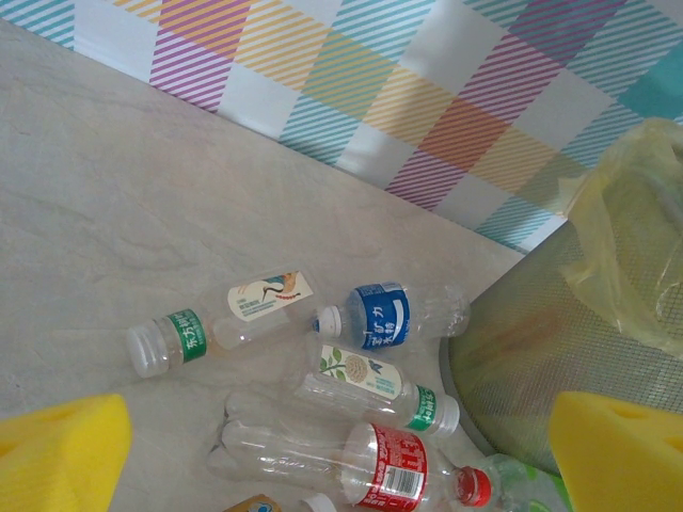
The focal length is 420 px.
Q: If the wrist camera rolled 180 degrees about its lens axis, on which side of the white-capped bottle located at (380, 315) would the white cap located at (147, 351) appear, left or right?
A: right
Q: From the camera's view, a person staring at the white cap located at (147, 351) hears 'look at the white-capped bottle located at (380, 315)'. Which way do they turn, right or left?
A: right
